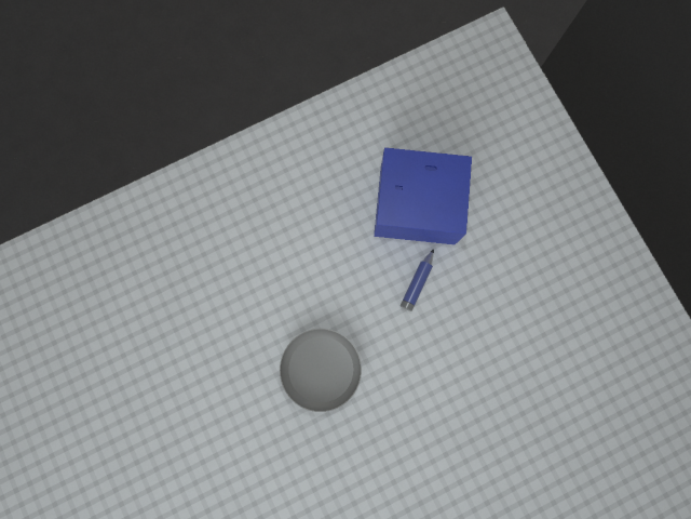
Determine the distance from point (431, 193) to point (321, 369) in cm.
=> 26.2
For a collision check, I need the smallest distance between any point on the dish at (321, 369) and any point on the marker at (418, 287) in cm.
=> 7.9
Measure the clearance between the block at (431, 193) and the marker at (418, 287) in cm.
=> 1.0
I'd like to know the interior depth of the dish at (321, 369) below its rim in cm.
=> 1.5
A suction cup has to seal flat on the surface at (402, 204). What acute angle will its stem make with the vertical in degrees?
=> 0
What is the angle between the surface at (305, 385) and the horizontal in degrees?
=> 0
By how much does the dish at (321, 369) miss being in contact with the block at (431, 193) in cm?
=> 13.5
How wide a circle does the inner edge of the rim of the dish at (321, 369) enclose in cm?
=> 10.1
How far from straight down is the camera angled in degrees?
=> 9
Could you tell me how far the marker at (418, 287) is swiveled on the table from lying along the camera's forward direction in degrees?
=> 26
